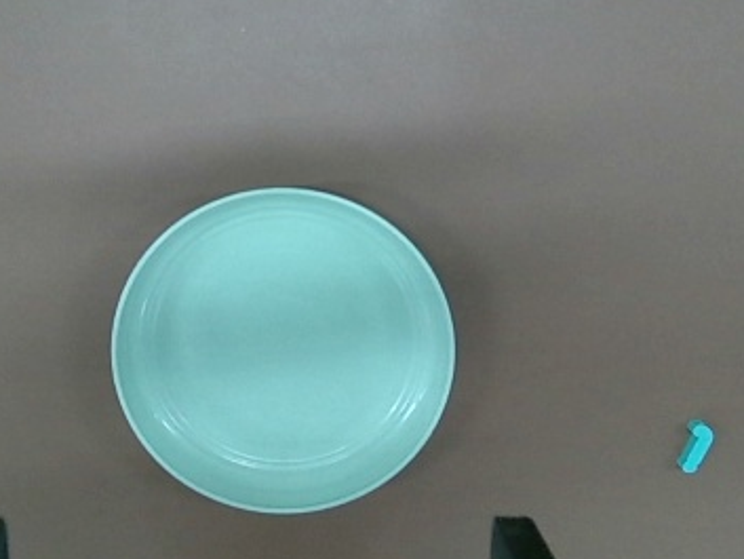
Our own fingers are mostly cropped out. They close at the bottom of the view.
1. would 0.6 metres of forward travel leave the gripper short of the green plate at column 285, row 344
(yes/no)
No
